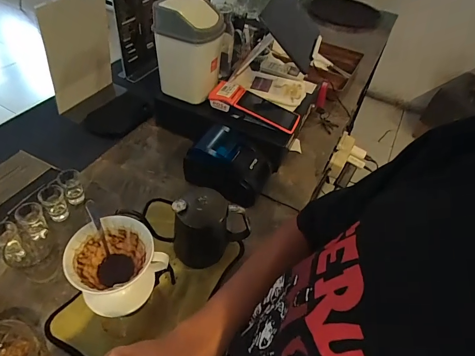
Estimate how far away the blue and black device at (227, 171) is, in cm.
77.2
